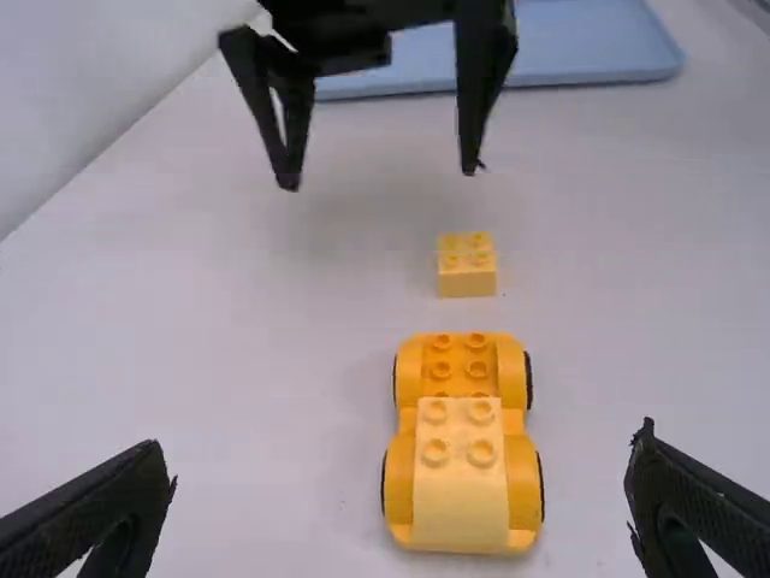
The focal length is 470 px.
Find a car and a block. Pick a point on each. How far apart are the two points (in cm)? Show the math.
Car: pixel (462, 489), depth ≈ 16.0 cm
Block: pixel (467, 278), depth ≈ 26.5 cm
Gap across the image ≈ 7.7 cm
Depth gap = 26.5 - 16.0 = 10.5 cm
Straight-line distance = sqrt(gap across the image^2 + depth gap^2) = sqrt(7.7^2 + 10.5^2) = 13.0 cm
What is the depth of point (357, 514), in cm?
19.6
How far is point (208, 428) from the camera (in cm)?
23.4
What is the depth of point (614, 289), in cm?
26.4
